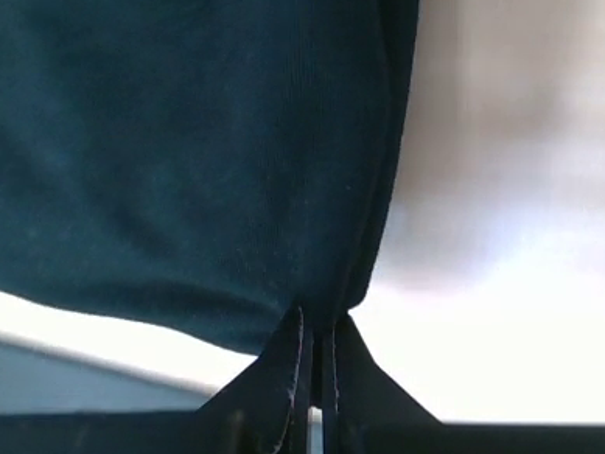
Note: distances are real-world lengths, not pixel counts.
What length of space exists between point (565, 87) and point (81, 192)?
0.118 m

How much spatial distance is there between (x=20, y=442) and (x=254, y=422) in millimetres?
46

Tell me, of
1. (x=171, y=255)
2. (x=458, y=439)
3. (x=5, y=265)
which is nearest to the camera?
(x=458, y=439)

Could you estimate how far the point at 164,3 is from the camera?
0.127 metres

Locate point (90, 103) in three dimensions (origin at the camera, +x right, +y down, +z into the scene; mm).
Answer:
(-50, -29, 146)

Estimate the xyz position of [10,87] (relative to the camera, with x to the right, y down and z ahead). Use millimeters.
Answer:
(-71, -34, 153)

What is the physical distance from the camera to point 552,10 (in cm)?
10.5

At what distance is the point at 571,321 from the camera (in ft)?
0.491

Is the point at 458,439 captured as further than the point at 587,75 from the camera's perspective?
No

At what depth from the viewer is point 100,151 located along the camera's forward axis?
153mm

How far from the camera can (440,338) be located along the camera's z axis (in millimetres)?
173

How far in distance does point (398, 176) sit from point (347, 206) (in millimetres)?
17

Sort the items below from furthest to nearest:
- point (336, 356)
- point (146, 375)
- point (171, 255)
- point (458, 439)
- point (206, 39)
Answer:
point (146, 375)
point (171, 255)
point (206, 39)
point (336, 356)
point (458, 439)

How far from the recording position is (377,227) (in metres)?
0.141

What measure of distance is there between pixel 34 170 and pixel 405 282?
10.2cm

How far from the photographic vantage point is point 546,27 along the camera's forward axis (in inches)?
4.22

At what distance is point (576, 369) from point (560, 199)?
0.189 ft

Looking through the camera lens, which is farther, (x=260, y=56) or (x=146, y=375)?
(x=146, y=375)

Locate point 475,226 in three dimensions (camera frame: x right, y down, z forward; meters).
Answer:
(0.041, 0.000, 0.142)

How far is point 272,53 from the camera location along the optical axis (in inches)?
4.86

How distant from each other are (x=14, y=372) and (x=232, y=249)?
0.628 ft

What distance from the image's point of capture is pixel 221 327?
0.169 metres

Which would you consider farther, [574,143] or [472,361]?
[472,361]
